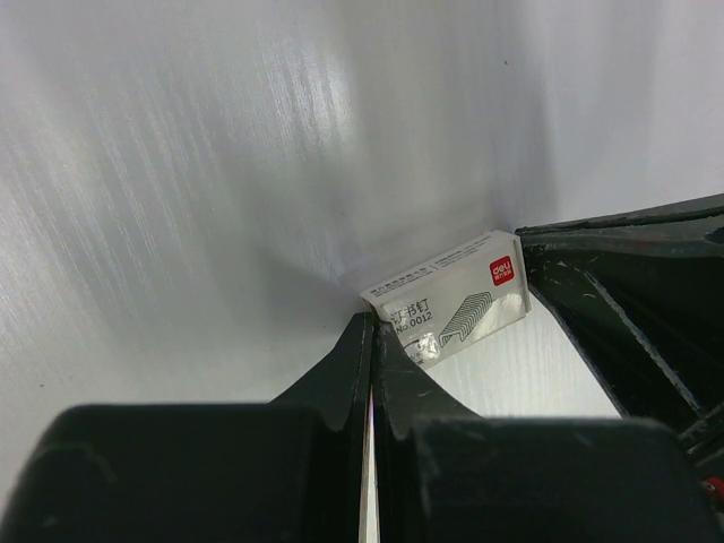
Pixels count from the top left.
1. What's the camera's distance to the spot at [615, 397]? Roughly is fine.
13 centimeters
2. What's the camera's distance to the spot at [436, 161]? Roughly is fine.
14 centimeters
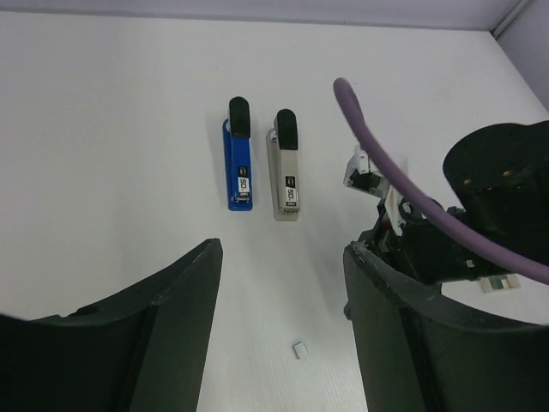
3. What's the camera's distance to the spot at [368, 67]? Roughly is fine.
65 centimeters
4. What's the camera's distance to the spot at [405, 42]? Roughly is fine.
71 centimeters
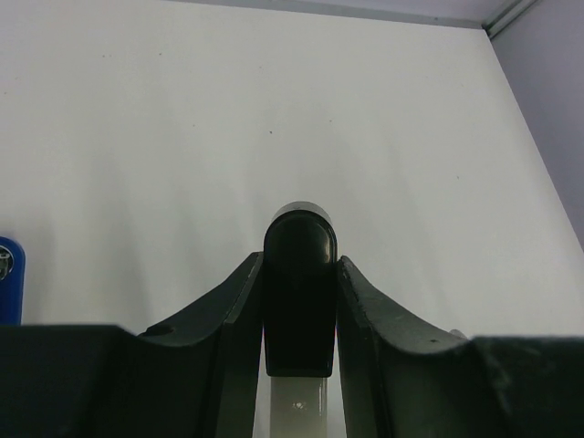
5. What's the camera's distance to the spot at [70, 248]? Roughly is fine.
28 centimeters
6. What's the camera's distance to the spot at [498, 314]? Roughly is fine.
42 centimeters
